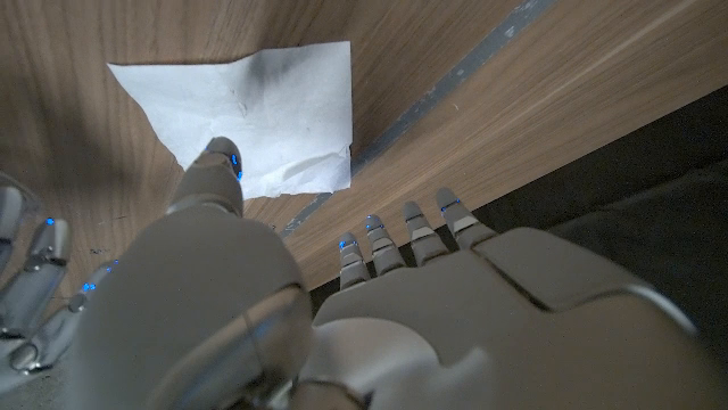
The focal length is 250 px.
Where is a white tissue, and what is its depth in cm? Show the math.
Pixel: (269, 100)
Endpoints: (156, 134), (350, 115)
Size in the image = sqrt((350 - 156)^2 + (134 - 115)^2) = 195 px
Actual size: about 15.0 cm
Distance = focal length * actual size / size in the image = 250 * 15.0 / 195 = 19.2 cm
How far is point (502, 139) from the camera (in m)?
0.28
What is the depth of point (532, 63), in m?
0.20
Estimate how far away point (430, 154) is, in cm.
28.4
